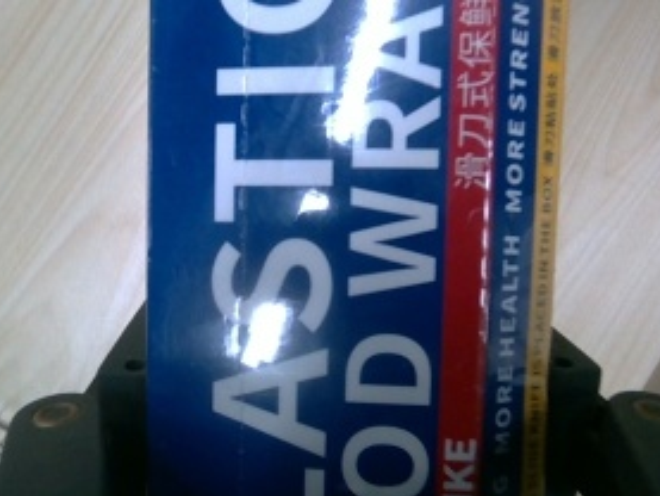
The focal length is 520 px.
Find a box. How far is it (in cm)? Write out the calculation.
Pixel: (356, 118)
Edge pixels: (148, 286), (551, 286)
Size in pixels = 551 − 148 = 403 px
True size ≈ 5.4 cm
Depth = focal length × true size ÷ size in pixels = 520 × 5.4 ÷ 403 = 7.0 cm
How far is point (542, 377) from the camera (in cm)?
6.7
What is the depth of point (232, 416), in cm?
7.0
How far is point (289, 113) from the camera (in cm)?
6.7
